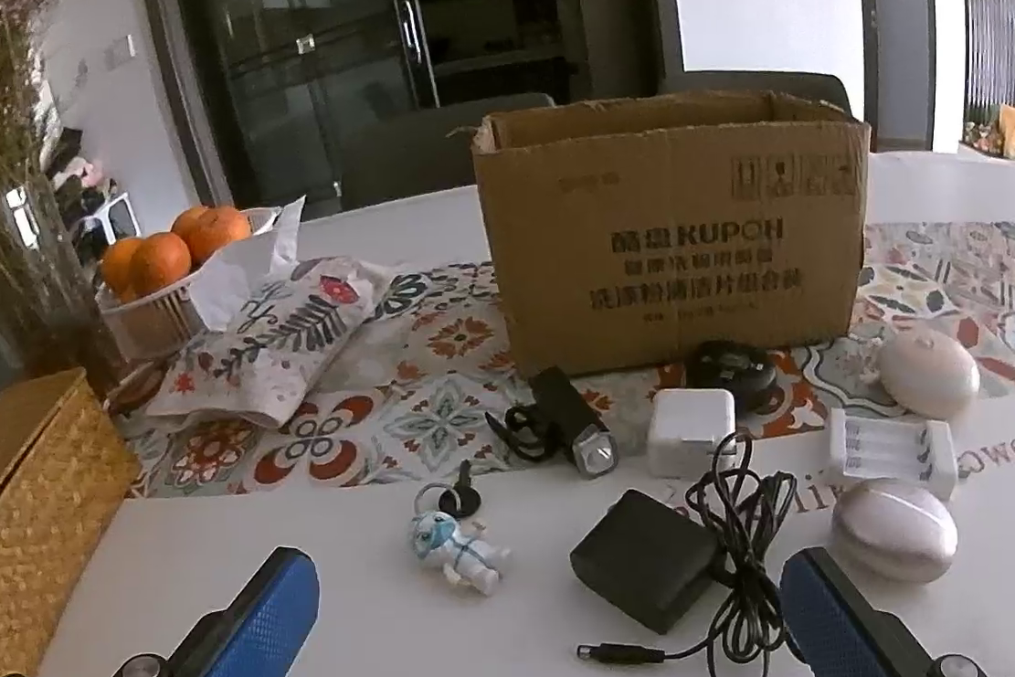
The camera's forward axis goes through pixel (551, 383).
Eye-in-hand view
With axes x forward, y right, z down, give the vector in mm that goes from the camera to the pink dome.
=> [276, 221, -12]
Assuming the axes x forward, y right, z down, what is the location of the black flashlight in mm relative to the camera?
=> [291, 11, 17]
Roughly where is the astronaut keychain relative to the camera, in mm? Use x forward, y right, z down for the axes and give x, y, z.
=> [247, -40, 71]
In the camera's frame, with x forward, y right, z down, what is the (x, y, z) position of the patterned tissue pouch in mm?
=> [363, -195, -31]
